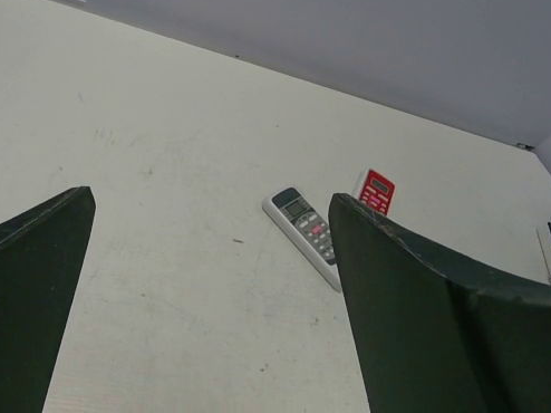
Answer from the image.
### Guess how far the narrow white remote is from the lens.
Options: 104 cm | 50 cm
50 cm

### The narrow white remote is to the right of the end effector, true?
Options: No | Yes
Yes

